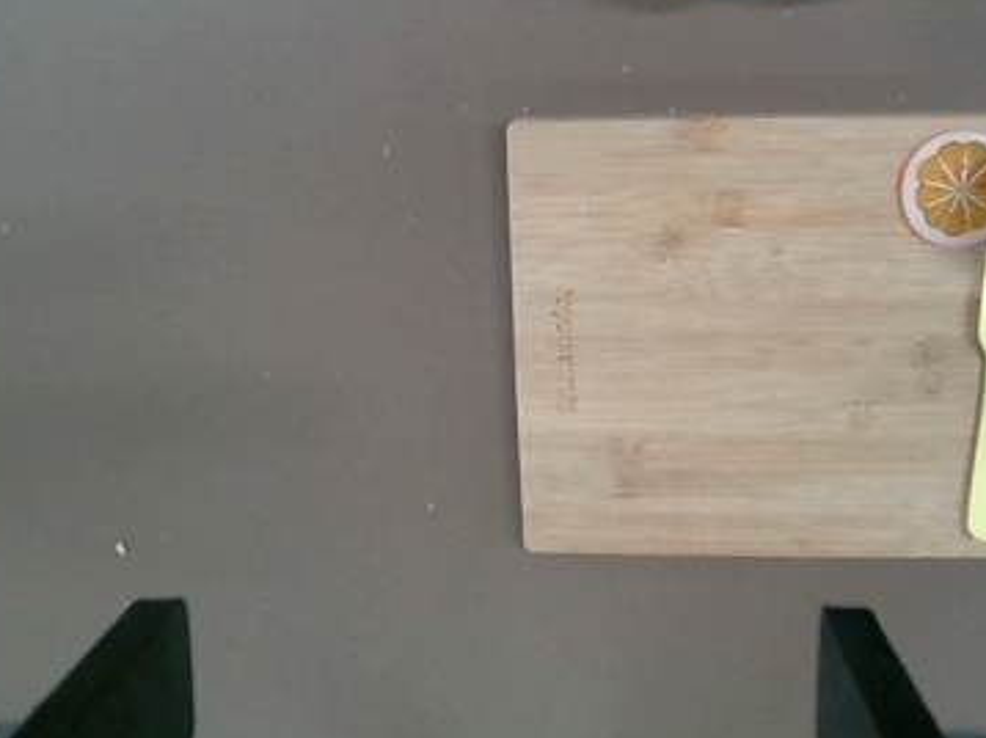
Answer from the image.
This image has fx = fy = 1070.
Camera view: the cutting board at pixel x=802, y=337 left or right of the gripper?
Right.

Is the gripper going to be short of the cutting board even after moving 20 centimeters in the direction it points? Return a boolean.
True

